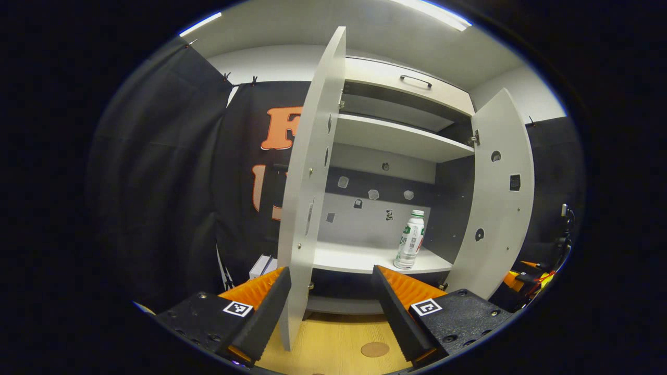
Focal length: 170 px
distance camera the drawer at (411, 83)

0.401 metres.

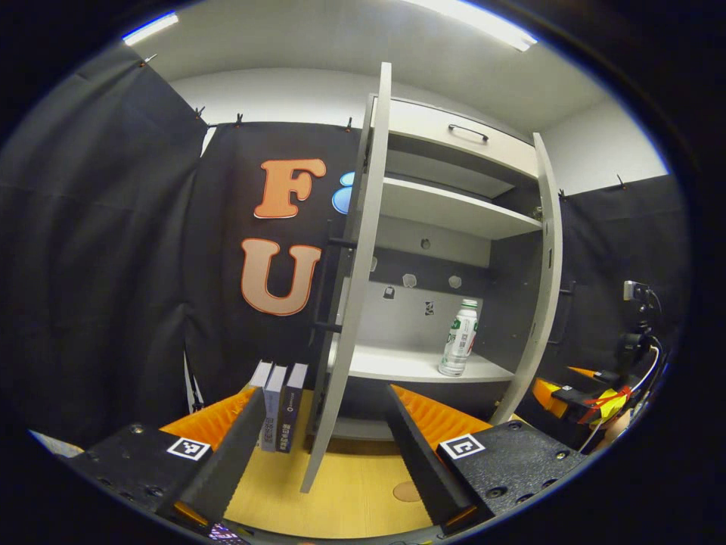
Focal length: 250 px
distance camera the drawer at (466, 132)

0.507 metres.

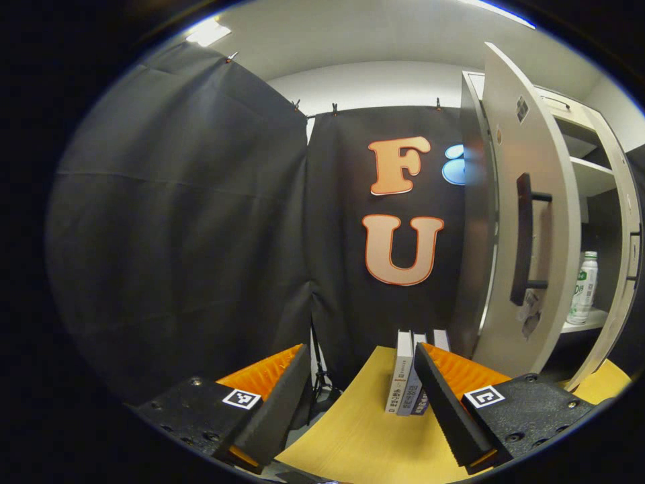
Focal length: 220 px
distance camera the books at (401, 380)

0.347 metres.

